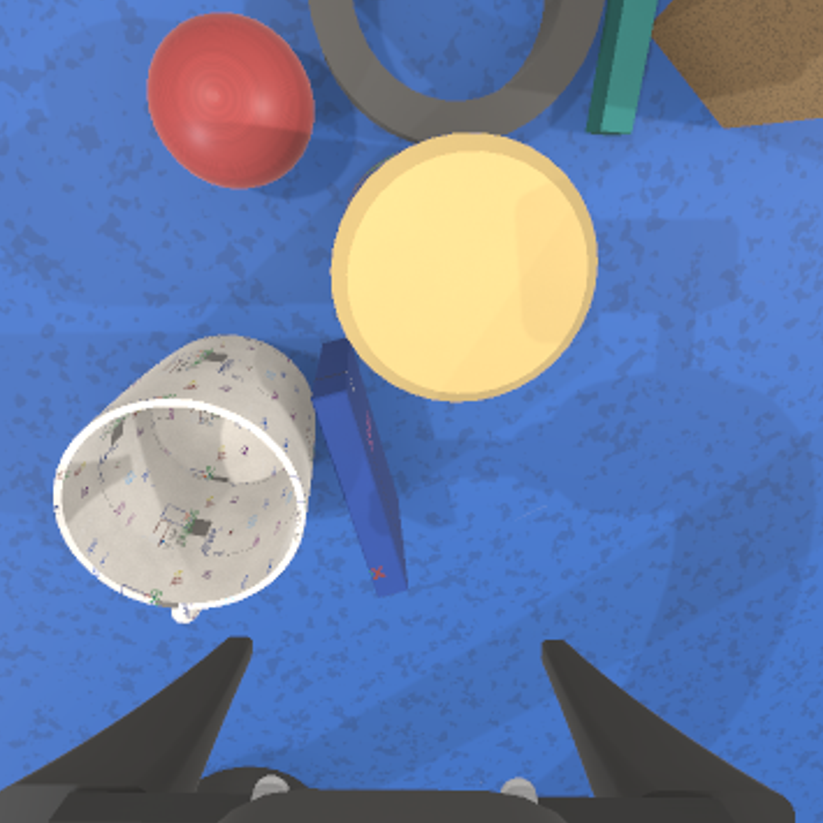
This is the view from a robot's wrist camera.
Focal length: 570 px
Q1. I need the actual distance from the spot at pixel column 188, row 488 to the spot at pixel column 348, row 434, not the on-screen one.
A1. ~0.108 m.

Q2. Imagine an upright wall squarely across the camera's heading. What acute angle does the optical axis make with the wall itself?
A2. ~24 deg.

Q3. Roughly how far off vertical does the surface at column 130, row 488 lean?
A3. ~2 deg.

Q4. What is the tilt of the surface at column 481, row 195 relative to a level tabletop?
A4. ~0 deg.

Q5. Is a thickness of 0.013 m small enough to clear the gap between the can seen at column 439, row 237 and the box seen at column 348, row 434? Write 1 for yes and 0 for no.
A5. 1

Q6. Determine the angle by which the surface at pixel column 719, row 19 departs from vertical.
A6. ~0 deg.

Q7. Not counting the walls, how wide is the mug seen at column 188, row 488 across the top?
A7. ~0.078 m.

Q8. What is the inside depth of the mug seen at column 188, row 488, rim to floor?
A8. ~0.080 m.

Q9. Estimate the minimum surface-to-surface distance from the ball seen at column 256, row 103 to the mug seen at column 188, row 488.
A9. ~0.064 m.

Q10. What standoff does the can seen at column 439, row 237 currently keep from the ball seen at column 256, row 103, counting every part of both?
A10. ~0.022 m.

